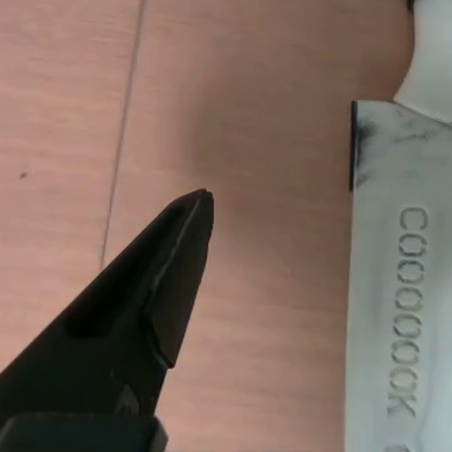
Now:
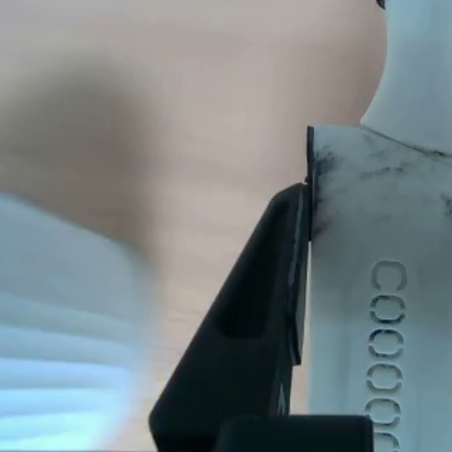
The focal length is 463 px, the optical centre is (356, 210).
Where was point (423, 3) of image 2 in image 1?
moved
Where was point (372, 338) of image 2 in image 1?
moved
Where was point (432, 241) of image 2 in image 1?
moved
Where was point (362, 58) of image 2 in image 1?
out of view
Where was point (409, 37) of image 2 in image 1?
moved
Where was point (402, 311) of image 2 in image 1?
moved
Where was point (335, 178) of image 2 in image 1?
moved
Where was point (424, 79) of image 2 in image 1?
moved
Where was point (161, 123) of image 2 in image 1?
out of view
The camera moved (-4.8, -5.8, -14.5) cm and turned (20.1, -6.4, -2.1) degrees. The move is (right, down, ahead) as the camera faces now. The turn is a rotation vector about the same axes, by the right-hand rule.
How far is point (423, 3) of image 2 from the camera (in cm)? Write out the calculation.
In image 1: it moved, so can't triangulate
Estimated depth ≈ 13.1 cm
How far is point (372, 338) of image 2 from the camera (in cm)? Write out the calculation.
In image 1: it moved, so can't triangulate
Estimated depth ≈ 12.3 cm
